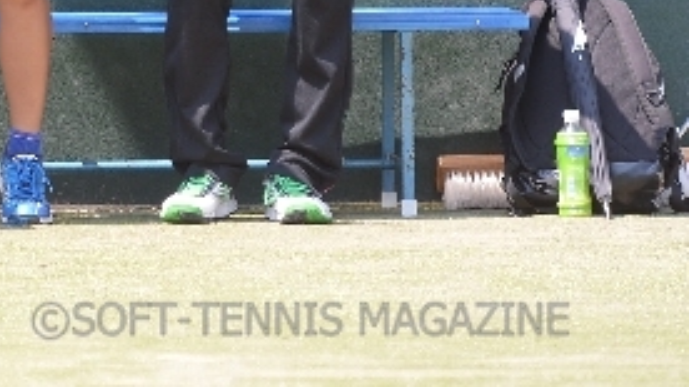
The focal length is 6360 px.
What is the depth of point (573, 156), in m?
15.664
